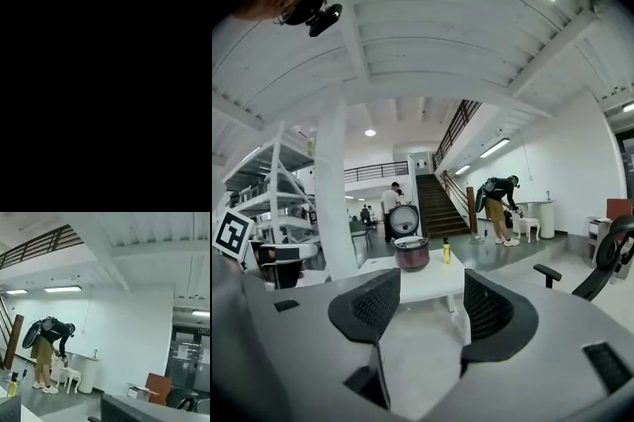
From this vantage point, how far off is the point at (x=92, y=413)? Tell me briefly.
Looks like 2.53 metres.

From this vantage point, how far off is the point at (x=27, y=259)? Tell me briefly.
Looks like 3.47 metres.

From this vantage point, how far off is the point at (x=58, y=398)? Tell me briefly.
Looks like 2.10 metres.

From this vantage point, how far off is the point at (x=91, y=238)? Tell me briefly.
Looks like 1.94 metres.

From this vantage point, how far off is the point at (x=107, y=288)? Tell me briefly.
Looks like 3.80 metres.

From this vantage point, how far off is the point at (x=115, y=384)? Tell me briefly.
Looks like 3.04 metres.

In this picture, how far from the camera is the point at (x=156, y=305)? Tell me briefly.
About 3.30 metres.

